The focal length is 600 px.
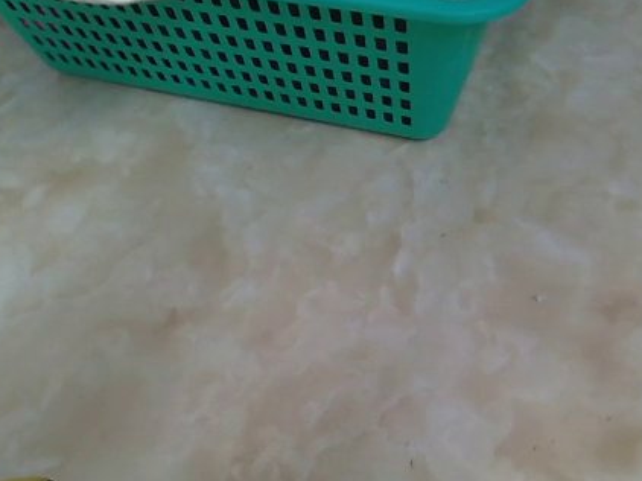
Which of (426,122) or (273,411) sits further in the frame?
(426,122)

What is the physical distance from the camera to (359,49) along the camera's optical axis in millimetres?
303

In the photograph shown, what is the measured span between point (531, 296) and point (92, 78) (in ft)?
1.046

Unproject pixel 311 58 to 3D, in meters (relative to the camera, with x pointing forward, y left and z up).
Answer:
(0.322, 0.005, 0.094)

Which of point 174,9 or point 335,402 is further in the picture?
point 174,9

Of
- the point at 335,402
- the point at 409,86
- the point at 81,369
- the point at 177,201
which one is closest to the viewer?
the point at 335,402

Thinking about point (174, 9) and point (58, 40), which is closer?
point (174, 9)

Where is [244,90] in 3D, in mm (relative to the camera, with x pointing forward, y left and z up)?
(372, 46, 89)

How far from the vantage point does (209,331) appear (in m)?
0.289

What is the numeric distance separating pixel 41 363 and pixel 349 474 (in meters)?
0.157

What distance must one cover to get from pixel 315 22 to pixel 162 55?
11.6cm

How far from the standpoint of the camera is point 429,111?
332 mm

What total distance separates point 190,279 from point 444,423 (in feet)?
0.481

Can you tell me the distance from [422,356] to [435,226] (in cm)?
7.9

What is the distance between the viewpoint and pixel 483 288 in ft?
0.946

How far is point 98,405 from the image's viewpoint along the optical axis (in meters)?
0.269

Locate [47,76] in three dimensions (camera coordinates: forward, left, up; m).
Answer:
(0.435, 0.189, 0.112)

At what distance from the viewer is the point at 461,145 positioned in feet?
1.160

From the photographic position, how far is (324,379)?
266mm

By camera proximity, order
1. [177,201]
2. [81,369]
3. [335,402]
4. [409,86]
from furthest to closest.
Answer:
[177,201] > [409,86] > [81,369] > [335,402]

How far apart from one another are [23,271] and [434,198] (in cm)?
22.3

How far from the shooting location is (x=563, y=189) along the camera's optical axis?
1.063 feet

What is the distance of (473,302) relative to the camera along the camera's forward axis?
0.931 feet
